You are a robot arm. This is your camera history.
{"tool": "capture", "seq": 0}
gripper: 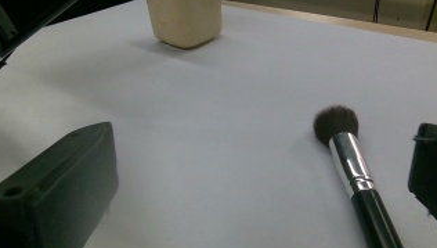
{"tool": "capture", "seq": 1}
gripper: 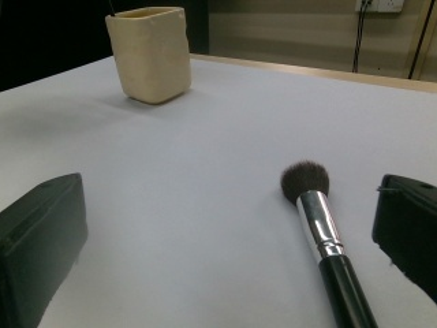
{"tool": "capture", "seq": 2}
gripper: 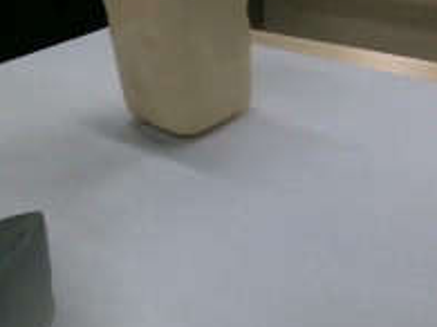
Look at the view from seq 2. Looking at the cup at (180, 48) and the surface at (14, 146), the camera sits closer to the cup at (180, 48).
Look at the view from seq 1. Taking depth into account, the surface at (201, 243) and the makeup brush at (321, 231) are 7 centimeters apart.
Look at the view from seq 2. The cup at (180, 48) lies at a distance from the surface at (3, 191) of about 15 centimeters.
